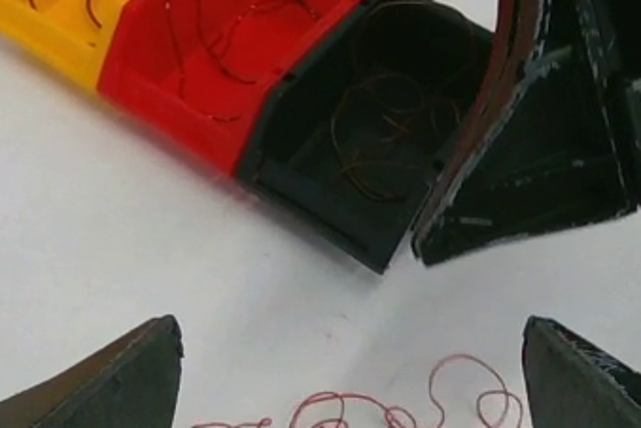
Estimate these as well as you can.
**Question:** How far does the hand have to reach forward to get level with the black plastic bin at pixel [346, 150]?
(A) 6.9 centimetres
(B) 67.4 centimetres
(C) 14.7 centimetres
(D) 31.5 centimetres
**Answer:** (D)

